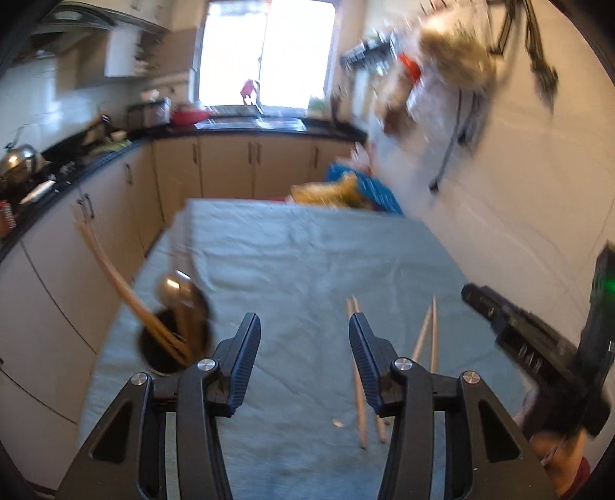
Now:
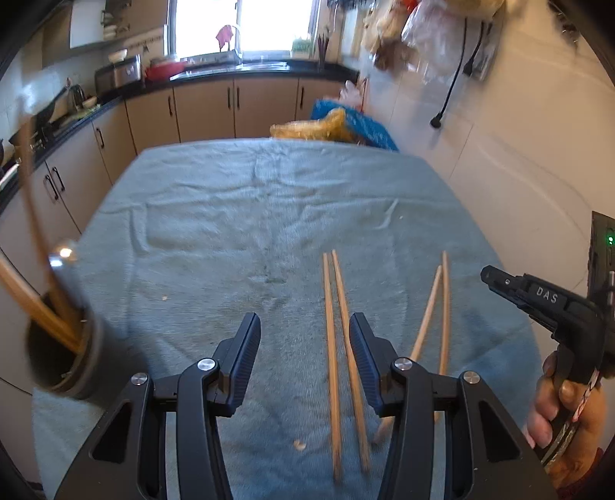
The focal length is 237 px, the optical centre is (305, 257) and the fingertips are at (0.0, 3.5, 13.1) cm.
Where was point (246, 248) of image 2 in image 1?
[293, 294]
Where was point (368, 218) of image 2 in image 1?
[378, 273]
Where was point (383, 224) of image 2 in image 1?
[389, 277]
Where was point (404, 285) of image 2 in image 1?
[404, 321]
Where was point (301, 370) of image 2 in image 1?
[331, 385]
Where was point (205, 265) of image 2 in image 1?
[263, 305]
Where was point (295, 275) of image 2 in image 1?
[329, 314]
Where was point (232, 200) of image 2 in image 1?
[278, 257]
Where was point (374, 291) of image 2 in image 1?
[383, 325]
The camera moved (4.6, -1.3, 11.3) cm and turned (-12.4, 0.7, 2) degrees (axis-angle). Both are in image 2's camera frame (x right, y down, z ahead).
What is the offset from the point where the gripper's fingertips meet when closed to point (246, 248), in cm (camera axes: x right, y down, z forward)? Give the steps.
Match in image 1: (293, 294)
Lens distortion: small
Without the rotation = (293, 294) rotated by (12.4, -0.7, -2) degrees = (291, 243)
Shift in x = 291 − 246 = 45 px
Pixels from centre = 291 − 305 = -14 px
Depth = (focal length × move right − pixels from centre × move ahead) ÷ shift = (237 × 4.6 − (-14) × 11.3) ÷ 45 = (1090.2 − (-158.2)) ÷ 45 = 1248.4 ÷ 45 = 27.7 cm
Right of the camera = (x − centre x) × depth ÷ focal length = (246 − 305) × 27.7 ÷ 237 = -6.9 cm
Down from the camera = (y − centre y) × depth ÷ focal length = (248 − 257) × 27.7 ÷ 237 = -1.1 cm
Offset = (right, down, depth) − fingertips = (-6.9, -1.1, 27.7) − (0.0, 3.5, 13.1) = (-6.9, -4.6, 14.6) cm
Would closing now pinch that exact spot? no
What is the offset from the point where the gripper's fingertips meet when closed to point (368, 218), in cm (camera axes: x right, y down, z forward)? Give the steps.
Match in image 1: (378, 273)
Lens distortion: small
Without the rotation = (378, 273) rotated by (12.4, -0.7, -2) degrees = (375, 219)
Shift in x = 375 − 368 = 7 px, too small to triangulate
Depth by eye ≈ 33.4 cm
Right of the camera ≈ 9.2 cm
Down from the camera ≈ -5.8 cm
Offset = (right, down, depth) − fingertips = (9.2, -5.8, 33.4) − (0.0, 3.5, 13.1) = (9.2, -9.3, 20.3) cm
Would closing now pinch that exact spot? no
